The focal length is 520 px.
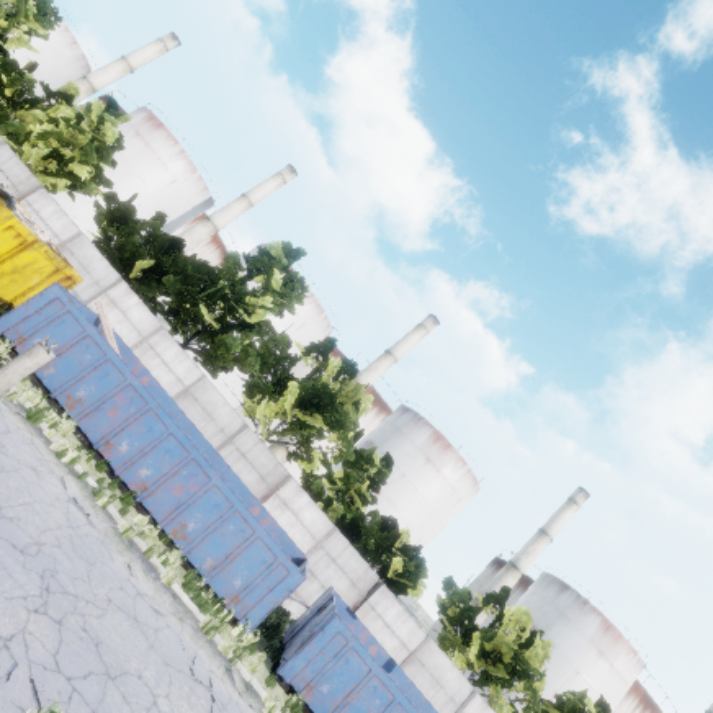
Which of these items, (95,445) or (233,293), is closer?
(95,445)

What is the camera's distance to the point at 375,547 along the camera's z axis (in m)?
26.7

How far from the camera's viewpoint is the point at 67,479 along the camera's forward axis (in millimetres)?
12807

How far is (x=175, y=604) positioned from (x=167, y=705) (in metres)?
3.82

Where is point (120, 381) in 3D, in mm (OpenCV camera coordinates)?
(-6972, 758, 16386)

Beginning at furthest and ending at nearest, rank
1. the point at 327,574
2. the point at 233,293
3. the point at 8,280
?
the point at 233,293 → the point at 327,574 → the point at 8,280

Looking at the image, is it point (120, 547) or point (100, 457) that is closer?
point (120, 547)

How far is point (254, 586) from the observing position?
15190mm

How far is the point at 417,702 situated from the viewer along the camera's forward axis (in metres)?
18.5

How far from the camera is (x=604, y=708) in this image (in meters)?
25.6

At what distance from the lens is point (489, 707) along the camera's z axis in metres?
21.1

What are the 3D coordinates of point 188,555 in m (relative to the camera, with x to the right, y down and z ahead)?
(-4.65, 5.61, 15.32)

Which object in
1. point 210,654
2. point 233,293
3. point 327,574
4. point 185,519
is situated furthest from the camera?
point 233,293

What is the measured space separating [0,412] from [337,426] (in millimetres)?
17558

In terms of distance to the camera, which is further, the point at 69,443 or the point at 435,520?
the point at 435,520

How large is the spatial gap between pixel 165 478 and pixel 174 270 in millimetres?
17878

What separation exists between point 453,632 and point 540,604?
111 ft

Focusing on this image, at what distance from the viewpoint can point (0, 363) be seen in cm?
1421

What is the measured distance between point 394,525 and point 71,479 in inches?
682

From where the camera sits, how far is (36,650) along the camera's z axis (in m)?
7.53

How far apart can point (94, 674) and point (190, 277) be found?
19.6 metres

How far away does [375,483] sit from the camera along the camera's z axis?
3056 centimetres

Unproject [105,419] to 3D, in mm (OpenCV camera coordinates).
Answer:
(-7254, 1843, 16093)
